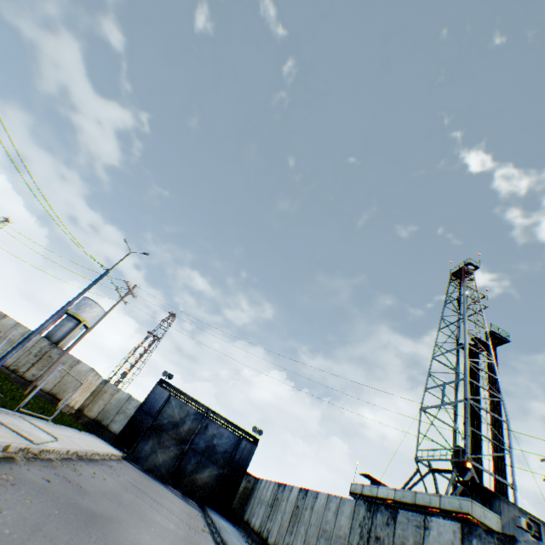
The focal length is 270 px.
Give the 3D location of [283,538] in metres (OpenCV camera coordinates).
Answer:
(0.54, 13.62, 13.95)

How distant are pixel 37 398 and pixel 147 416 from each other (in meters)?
9.61

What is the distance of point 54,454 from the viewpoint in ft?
31.3

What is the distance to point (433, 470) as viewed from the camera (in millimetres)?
22750

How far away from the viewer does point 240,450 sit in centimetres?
2475

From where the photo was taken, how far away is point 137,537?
6879 millimetres

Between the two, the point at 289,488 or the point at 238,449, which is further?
the point at 238,449

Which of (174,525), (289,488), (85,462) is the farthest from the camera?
(289,488)

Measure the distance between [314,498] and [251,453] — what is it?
1350 centimetres

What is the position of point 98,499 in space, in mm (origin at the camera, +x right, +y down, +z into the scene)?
(-5048, 6578, 7898)

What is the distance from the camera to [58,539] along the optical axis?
4.61 metres

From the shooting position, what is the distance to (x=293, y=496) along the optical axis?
1544 centimetres

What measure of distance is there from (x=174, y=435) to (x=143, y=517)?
17091 mm

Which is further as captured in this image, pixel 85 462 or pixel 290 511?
pixel 290 511

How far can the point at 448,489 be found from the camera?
1983cm

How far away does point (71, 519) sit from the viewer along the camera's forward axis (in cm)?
562

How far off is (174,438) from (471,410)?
28973 millimetres

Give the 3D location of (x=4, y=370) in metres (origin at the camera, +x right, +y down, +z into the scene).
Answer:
(-20.29, 7.39, 20.64)

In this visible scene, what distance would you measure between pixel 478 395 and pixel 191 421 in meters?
28.8

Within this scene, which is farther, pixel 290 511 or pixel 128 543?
pixel 290 511

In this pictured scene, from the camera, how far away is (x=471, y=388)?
29.1 meters

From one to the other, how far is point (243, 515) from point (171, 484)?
6.32 m

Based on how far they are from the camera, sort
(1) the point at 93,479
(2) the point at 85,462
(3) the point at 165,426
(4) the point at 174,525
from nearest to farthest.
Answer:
(1) the point at 93,479, (4) the point at 174,525, (2) the point at 85,462, (3) the point at 165,426
